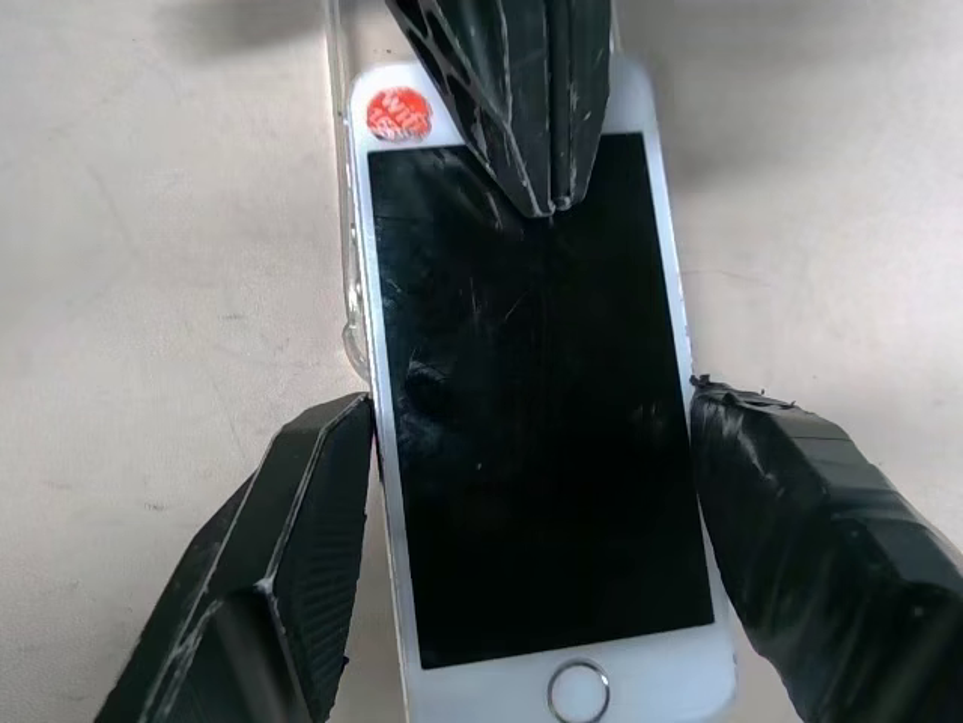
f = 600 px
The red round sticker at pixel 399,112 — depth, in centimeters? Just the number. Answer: 10.0
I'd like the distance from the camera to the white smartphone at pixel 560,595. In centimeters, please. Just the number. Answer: 9.2
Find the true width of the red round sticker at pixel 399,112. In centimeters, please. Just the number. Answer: 1.1
